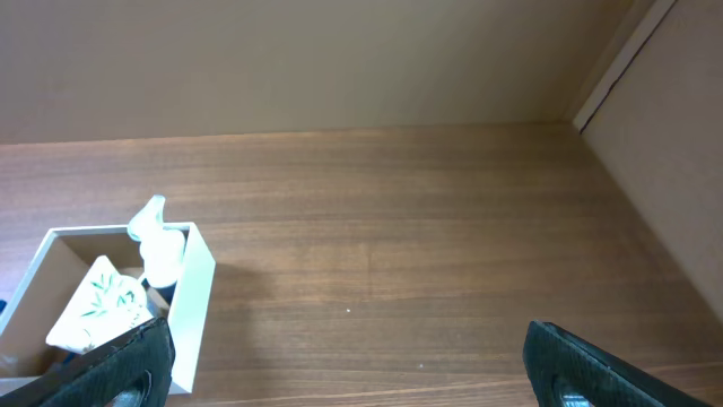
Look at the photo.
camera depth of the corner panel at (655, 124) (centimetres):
61.6
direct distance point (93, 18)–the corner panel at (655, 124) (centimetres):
91.9
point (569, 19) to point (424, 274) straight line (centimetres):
49.9
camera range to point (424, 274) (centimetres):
55.5
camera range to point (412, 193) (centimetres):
65.9
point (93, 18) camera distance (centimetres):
54.7
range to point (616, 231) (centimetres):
61.6
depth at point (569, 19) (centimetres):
62.0
